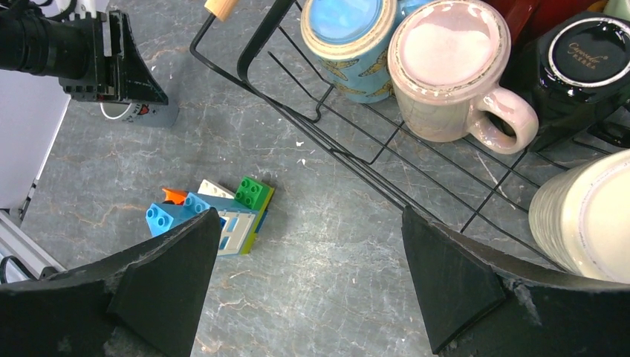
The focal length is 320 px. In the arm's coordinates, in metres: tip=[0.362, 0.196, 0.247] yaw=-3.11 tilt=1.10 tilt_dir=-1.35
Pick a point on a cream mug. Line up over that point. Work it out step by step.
Cream mug: at (449, 46)
Where the gripper would land: (385, 228)
Offset right in the image ~ 0.072 m
Offset up in the image ~ 0.126 m
Image right, in the arm's axes = (cos(yaw), sin(yaw)) = (cos(-3.11), sin(-3.11)) = (-1.000, -0.032)
Image up, in the arm's axes = (-sin(yaw), cos(yaw)) = (0.032, -1.000)
Move = offset right * image right + offset up * image up = 0.072 * (-1.000, -0.032) + 0.126 * (0.032, -1.000) = (-0.068, -0.128) m
Goal = tip + move = (0.362, 0.196) + (-0.068, -0.128) = (0.294, 0.068) m
Length of the move = sqrt((-0.068)**2 + (-0.128)**2) = 0.145 m
Lined up before moving (within 0.02 m)? 0.145 >= 0.02, so no
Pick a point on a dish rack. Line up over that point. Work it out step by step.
Dish rack: at (469, 186)
Where the gripper would land: (385, 228)
Offset right in the image ~ 0.089 m
Offset up in the image ~ 0.043 m
Image right, in the arm's axes = (cos(yaw), sin(yaw)) = (cos(-3.11), sin(-3.11)) = (-1.000, -0.032)
Image up, in the arm's axes = (-sin(yaw), cos(yaw)) = (0.032, -1.000)
Move = offset right * image right + offset up * image up = 0.089 * (-1.000, -0.032) + 0.043 * (0.032, -1.000) = (-0.088, -0.046) m
Goal = tip + move = (0.362, 0.196) + (-0.088, -0.046) = (0.274, 0.150) m
Length of the move = sqrt((-0.088)**2 + (-0.046)**2) = 0.099 m
Lined up before moving (within 0.02 m)? 0.099 >= 0.02, so no
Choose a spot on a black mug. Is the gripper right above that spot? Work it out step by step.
Black mug: at (567, 74)
Where the gripper would land: (385, 228)
Offset right in the image ~ 0.142 m
Offset up in the image ~ 0.095 m
Image right, in the arm's axes = (cos(yaw), sin(yaw)) = (cos(-3.11), sin(-3.11)) = (-1.000, -0.032)
Image up, in the arm's axes = (-sin(yaw), cos(yaw)) = (0.032, -1.000)
Move = offset right * image right + offset up * image up = 0.142 * (-1.000, -0.032) + 0.095 * (0.032, -1.000) = (-0.139, -0.100) m
Goal = tip + move = (0.362, 0.196) + (-0.139, -0.100) = (0.223, 0.096) m
Length of the move = sqrt((-0.139)**2 + (-0.100)**2) = 0.171 m
Lined up (within 0.02 m)? 0.171 >= 0.02, so no
